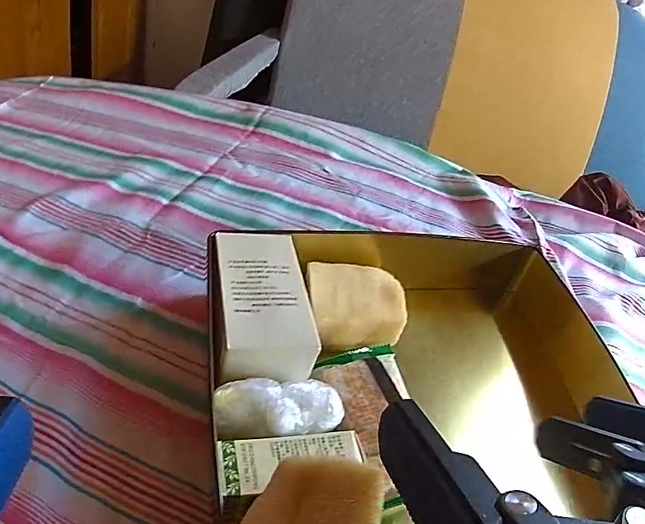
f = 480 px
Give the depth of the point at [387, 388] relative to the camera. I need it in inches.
~10.4 in.
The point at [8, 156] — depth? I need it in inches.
~16.2 in.
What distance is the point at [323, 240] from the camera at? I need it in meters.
~0.325 m.
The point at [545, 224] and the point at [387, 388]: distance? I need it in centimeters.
~43.1 cm.
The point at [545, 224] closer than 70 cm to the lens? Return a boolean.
True
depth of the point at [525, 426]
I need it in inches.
~11.7 in.
